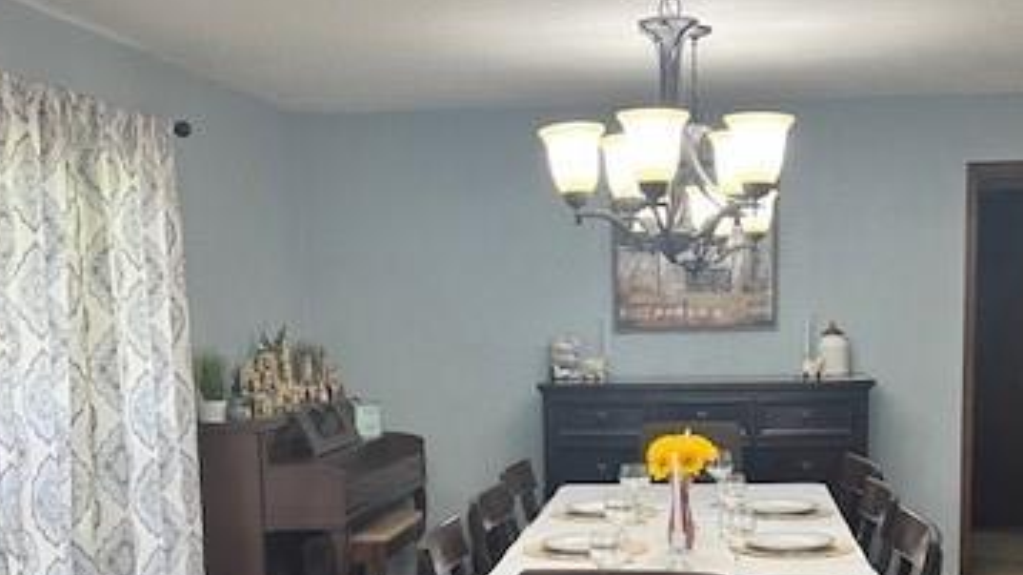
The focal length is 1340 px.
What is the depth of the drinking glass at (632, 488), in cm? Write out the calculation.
Opposite edges: (635, 462), (635, 522)
Actual size ≈ 19.9 cm
Size in the image = 522 - 462 = 60 px
Depth = focal length * actual size / size in the image = 1340 * 19.9 / 60 = 444.4 cm
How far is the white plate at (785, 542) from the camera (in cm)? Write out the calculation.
Opposite edges: (745, 542), (836, 542)
Actual size ≈ 25.4 cm
Size in the image = 836 - 745 = 91 px
Depth = focal length * actual size / size in the image = 1340 * 25.4 / 91 = 374.0 cm
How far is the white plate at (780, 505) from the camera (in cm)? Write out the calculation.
Opposite edges: (750, 506), (819, 506)
Actual size ≈ 22.7 cm
Size in the image = 819 - 750 = 69 px
Depth = focal length * actual size / size in the image = 1340 * 22.7 / 69 = 440.8 cm
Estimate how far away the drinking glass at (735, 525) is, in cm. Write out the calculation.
Opposite edges: (732, 496), (742, 554)
Actual size ≈ 17.2 cm
Size in the image = sqrt((742 - 732)^2 + (554 - 496)^2) = 59 px
Depth = focal length * actual size / size in the image = 1340 * 17.2 / 59 = 390.6 cm
